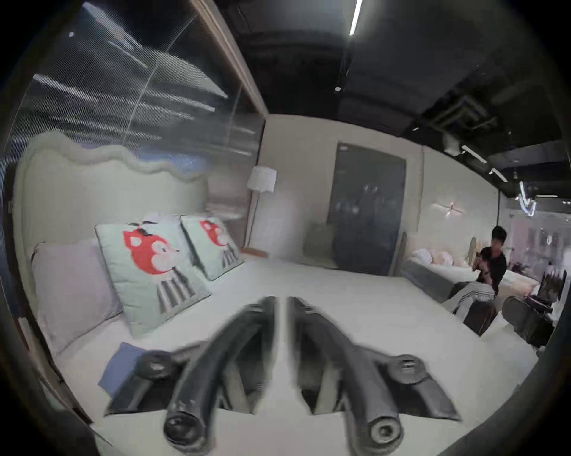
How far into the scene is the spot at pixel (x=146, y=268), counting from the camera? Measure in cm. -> Approx. 44 cm.
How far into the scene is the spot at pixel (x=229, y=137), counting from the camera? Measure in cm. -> Approx. 178 cm.
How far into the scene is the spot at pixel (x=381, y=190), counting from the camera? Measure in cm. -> Approx. 275 cm.
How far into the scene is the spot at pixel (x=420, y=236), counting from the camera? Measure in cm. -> Approx. 253 cm.
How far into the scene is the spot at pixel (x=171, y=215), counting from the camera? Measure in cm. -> Approx. 99 cm.
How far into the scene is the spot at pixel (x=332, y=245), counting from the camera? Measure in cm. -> Approx. 212 cm.
